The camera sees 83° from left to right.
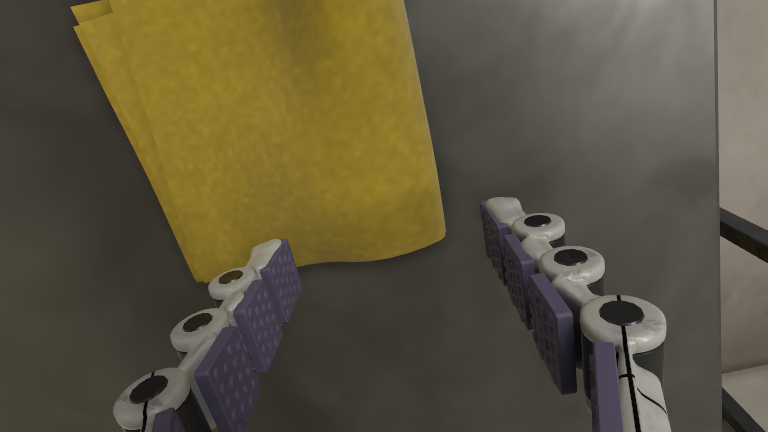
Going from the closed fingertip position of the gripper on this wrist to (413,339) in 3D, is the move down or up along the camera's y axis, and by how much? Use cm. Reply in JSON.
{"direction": "down", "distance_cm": 4.9}

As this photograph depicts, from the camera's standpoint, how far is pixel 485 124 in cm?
19.0

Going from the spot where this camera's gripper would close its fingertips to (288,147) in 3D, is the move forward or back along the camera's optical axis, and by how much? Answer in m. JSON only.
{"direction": "forward", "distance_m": 0.028}

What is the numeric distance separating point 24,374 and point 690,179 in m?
0.36

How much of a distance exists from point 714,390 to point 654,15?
0.682 feet

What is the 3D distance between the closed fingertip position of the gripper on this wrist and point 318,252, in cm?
6.3

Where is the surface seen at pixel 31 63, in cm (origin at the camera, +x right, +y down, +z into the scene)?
(-14.9, -6.5, 18.3)

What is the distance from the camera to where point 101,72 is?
18.1cm

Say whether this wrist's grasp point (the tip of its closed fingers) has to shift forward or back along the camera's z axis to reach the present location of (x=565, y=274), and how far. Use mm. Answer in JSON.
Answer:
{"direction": "back", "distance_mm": 47}

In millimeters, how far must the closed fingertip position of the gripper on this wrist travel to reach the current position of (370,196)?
42

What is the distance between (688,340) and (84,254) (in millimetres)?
317

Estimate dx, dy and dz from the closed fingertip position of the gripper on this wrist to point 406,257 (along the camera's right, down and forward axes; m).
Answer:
(0.010, 0.003, 0.067)

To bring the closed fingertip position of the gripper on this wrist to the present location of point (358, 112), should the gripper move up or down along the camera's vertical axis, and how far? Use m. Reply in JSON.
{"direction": "up", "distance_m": 0.057}

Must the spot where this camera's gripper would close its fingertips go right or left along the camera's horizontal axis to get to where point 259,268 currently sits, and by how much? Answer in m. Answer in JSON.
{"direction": "left", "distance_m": 0.042}

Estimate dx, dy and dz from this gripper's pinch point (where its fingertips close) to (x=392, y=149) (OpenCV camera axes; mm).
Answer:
(2, -44, 27)

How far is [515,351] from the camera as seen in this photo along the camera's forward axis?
236 millimetres

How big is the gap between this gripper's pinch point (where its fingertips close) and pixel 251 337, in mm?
50

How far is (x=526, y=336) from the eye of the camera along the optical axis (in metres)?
0.23

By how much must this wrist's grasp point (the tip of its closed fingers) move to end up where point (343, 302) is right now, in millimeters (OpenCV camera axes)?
(-22, 28, 77)

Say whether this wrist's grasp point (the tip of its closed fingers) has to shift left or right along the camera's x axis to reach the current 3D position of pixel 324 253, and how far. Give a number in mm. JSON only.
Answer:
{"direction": "left", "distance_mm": 29}
